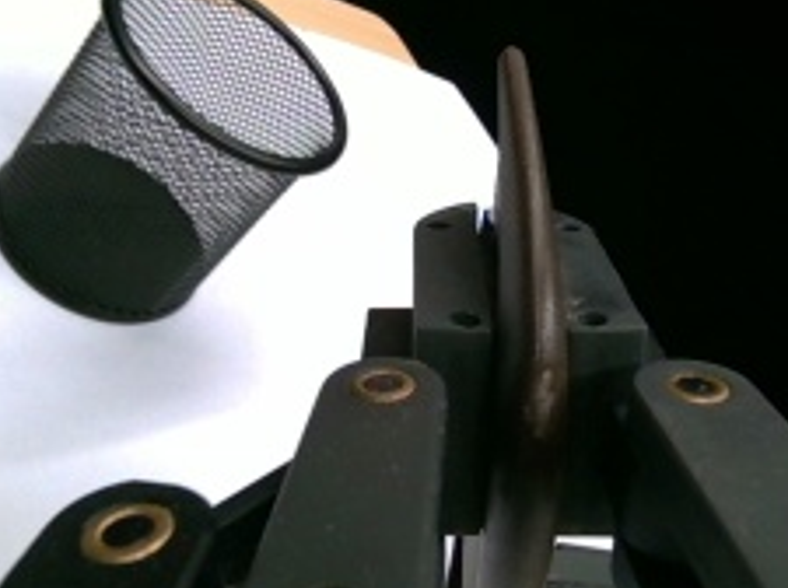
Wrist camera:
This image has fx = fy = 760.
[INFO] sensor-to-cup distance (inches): 9
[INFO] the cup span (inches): 5
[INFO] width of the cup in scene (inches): 3
